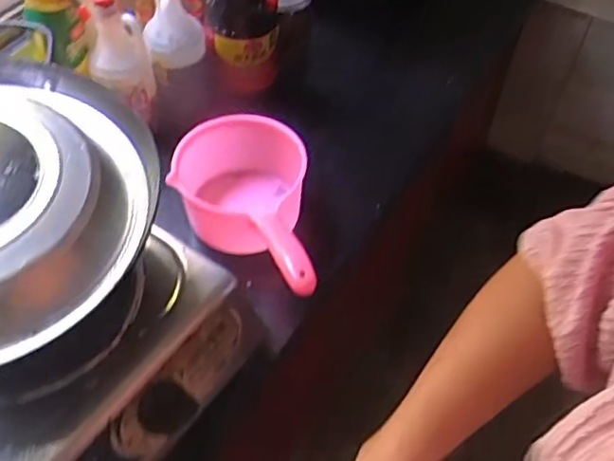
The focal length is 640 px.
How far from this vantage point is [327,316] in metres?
1.355

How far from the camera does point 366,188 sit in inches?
46.83

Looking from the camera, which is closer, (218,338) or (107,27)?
(218,338)

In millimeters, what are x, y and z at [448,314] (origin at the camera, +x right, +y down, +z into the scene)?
(326, 193, 1474)

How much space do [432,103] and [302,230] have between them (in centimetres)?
33.3

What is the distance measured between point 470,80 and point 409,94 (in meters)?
0.103

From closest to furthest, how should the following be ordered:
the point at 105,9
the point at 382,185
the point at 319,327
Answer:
the point at 105,9, the point at 382,185, the point at 319,327

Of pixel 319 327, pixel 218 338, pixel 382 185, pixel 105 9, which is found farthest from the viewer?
pixel 319 327

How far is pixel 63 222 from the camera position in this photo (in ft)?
1.810

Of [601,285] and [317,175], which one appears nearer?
[601,285]

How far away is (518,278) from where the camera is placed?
0.443 metres

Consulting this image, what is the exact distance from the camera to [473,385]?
17.00 inches

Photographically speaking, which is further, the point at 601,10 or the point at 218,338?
the point at 601,10

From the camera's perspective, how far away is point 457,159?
124.1 cm

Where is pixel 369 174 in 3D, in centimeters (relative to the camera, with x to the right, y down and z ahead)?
(11.2, -10.2, 116.0)

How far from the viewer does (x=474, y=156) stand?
125.4cm

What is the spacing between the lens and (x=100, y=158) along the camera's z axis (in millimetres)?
598

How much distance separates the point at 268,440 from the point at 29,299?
890 millimetres

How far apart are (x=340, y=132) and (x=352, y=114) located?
0.114 ft

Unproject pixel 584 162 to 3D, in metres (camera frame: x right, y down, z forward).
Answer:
(0.607, -0.148, 1.403)

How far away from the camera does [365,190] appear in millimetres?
1193

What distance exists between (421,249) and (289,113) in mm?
497
